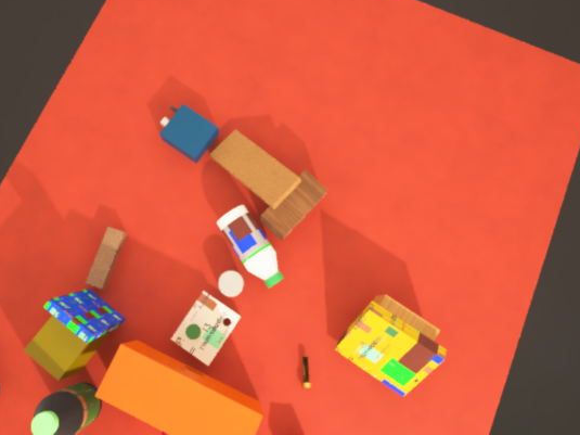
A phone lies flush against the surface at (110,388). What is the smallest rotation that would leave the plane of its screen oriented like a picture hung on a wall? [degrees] 90
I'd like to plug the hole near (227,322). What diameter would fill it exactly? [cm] 1.3
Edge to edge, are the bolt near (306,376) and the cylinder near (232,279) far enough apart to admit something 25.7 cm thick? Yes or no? No.
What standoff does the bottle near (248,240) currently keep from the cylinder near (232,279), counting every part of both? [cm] 1.4
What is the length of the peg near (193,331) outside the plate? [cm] 1.0
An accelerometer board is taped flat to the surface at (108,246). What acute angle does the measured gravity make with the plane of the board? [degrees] 90
